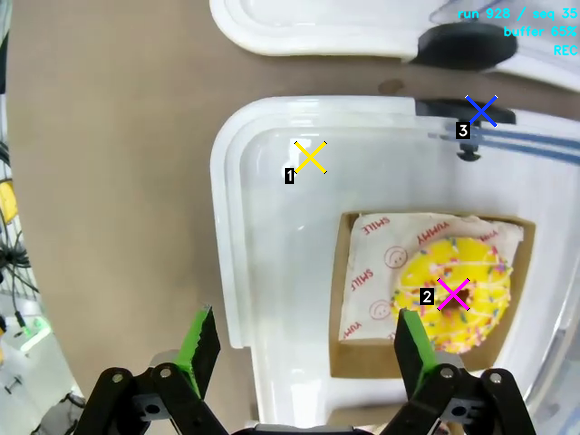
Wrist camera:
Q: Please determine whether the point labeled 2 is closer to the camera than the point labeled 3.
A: no
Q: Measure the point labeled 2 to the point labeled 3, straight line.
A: 13 centimetres
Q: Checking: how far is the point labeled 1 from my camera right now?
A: 21 centimetres
